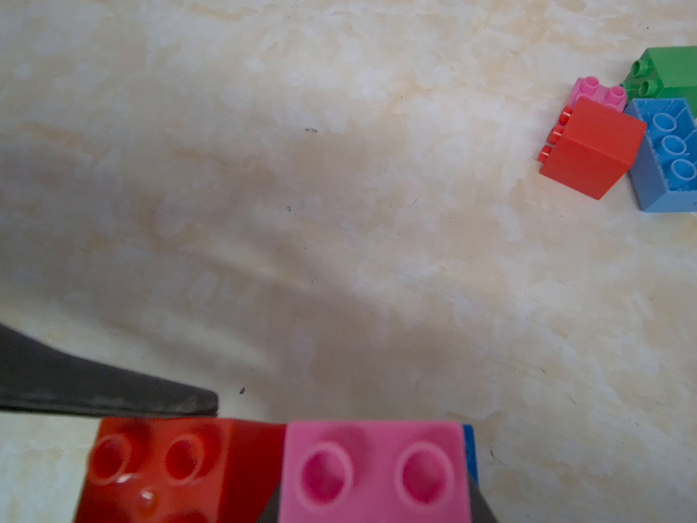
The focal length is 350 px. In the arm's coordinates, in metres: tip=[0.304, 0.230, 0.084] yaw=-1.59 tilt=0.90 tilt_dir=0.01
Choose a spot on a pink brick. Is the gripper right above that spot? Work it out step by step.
Pink brick: pixel (373, 520)
Going straight down, the gripper lands at: (378, 472)
Gap right in the image ≈ 0.000 m
Gap up in the image ≈ -0.004 m
Image right, in the arm's axes = (cos(yaw), sin(yaw)) = (cos(-1.59), sin(-1.59)) = (-0.019, -1.000)
Image up, in the arm's axes = (-sin(yaw), cos(yaw)) = (1.000, -0.019)
Move = gap right × image right + gap up × image up = 0.000 × (-0.019, -1.000) + (-0.004) × (1.000, -0.019) = (-0.004, 0.000) m
New position = tip + move = (0.304, 0.230) + (-0.004, 0.000) = (0.300, 0.230) m
Distance to move = √((-0.004)² + 0.000²) = 0.004 m
Lined up (within 0.02 m)? 0.004 < 0.02, so yes
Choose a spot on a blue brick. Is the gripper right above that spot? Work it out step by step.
Blue brick: pixel (672, 173)
Going straight down, the gripper lands at: (378, 472)
Gap right in the image ≈ 0.161 m
Gap up in the image ≈ 0.136 m
Image right, in the arm's axes = (cos(yaw), sin(yaw)) = (cos(-1.59), sin(-1.59)) = (-0.019, -1.000)
Image up, in the arm's axes = (-sin(yaw), cos(yaw)) = (1.000, -0.019)
Move = gap right × image right + gap up × image up = 0.161 × (-0.019, -1.000) + 0.136 × (1.000, -0.019) = (0.133, -0.164) m
New position = tip + move = (0.304, 0.230) + (0.133, -0.164) = (0.437, 0.066) m
Distance to move = √(0.133² + (-0.164)²) = 0.211 m
Lined up (within 0.02 m)? 0.211 ≥ 0.02, so no
